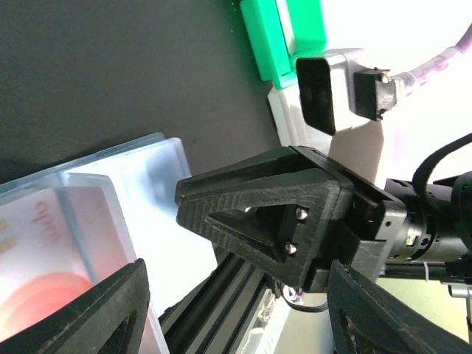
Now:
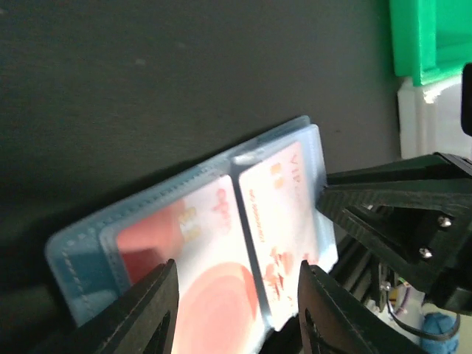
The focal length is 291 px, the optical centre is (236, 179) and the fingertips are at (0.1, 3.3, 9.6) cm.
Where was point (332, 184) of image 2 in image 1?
[188, 192]
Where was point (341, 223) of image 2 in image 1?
[206, 234]
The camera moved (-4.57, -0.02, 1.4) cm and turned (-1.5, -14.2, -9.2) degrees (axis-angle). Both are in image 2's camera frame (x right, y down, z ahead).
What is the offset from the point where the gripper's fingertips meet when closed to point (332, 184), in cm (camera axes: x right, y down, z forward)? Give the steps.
In image 1: (188, 192)
Lens distortion: small
Without the rotation = (188, 192) rotated by (1.5, 14.2, 9.2) degrees = (259, 182)
Parallax in x = 259 − 332 = -73 px
Pixels from centre = 259 − 236 = 23 px
Depth = (focal length × move right − pixels from centre × move ahead) ÷ parallax = (291 × (-4.57) − 23 × 1.4) ÷ (-73) = (-1329.87 − 32.2) ÷ (-73) = -1362.07 ÷ (-73) = 18.7 cm
Right of the camera = (x − centre x) × depth ÷ focal length = (332 − 236) × 18.7 ÷ 291 = 6.2 cm
Down from the camera = (y − centre y) × depth ÷ focal length = (184 − 179) × 18.7 ÷ 291 = 0.3 cm
From the fingertips = (right, down, depth) − fingertips = (6.2, 0.3, 18.7) − (0.1, 3.3, 9.6) = (6.1, -3.0, 9.1) cm
If I closed now, would that point be between the fingertips? no
